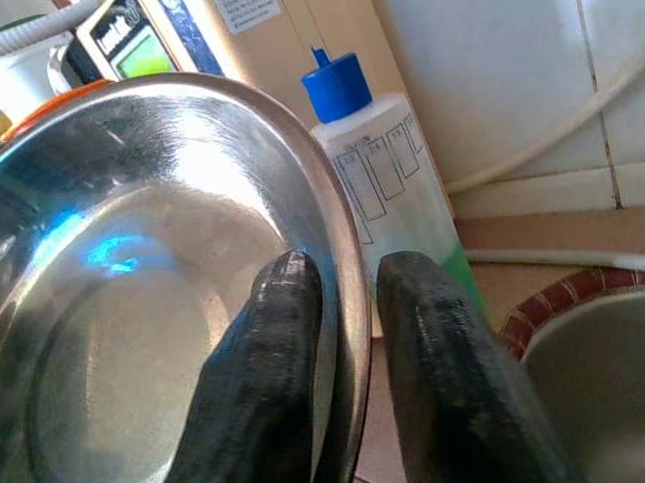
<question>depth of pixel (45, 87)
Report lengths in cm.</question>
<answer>42.3 centimetres, roughly.</answer>
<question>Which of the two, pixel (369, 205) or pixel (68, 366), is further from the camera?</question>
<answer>Pixel (369, 205) lies farther out.</answer>
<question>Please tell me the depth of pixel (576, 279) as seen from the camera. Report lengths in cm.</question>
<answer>30.5 centimetres or so.</answer>
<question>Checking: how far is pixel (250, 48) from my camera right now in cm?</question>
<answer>23.3 centimetres from the camera.</answer>
